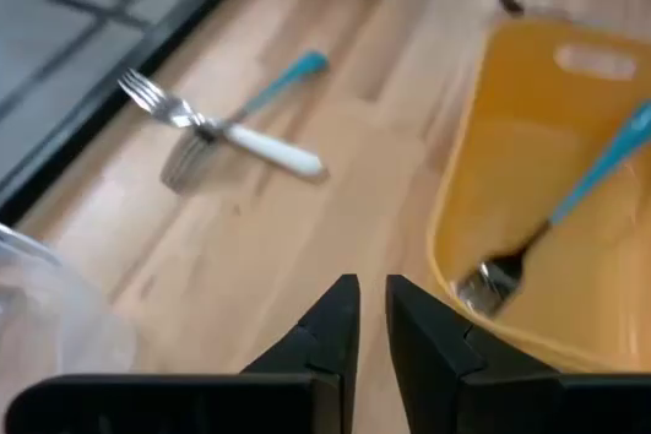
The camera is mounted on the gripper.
[request] Is the white handle found on the right side of the jaws from the camera's view? Reply YES or NO.
[reply] NO
[request] Find the gripper displacement, left-right and up-down in the camera view, that aligns it with the orange bin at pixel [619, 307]. Round it.
[reply] 6 inches to the right; 3 inches down
[request] How far must you still advance to be level with the orange bin? Round it.
[reply] ~4 inches
